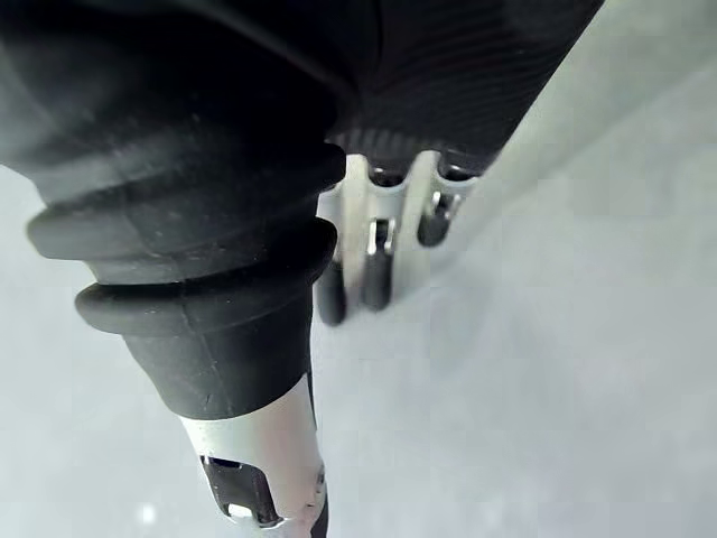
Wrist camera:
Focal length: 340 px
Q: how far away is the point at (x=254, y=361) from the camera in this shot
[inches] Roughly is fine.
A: 3 inches
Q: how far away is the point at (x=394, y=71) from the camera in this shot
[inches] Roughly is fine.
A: 3 inches
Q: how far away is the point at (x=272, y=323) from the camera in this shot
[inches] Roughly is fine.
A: 3 inches
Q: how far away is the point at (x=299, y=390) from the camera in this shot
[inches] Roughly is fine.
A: 3 inches
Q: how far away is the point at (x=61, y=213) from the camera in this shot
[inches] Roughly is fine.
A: 2 inches
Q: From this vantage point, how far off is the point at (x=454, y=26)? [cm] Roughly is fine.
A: 6 centimetres
